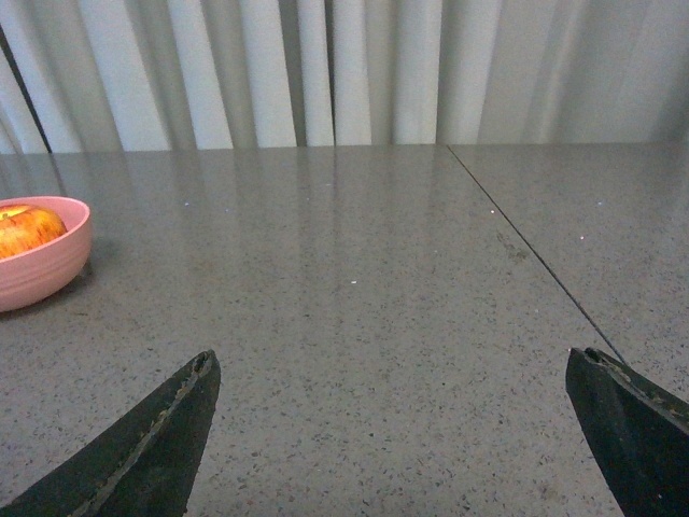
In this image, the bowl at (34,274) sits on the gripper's left.
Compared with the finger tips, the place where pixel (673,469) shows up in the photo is lower.
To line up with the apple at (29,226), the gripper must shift left.
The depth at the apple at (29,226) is 33.4 cm.
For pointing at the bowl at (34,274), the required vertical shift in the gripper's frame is down.
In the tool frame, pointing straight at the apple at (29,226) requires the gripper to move down.
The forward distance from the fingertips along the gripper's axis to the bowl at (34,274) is 18.9 cm.
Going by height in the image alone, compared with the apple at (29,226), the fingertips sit lower.
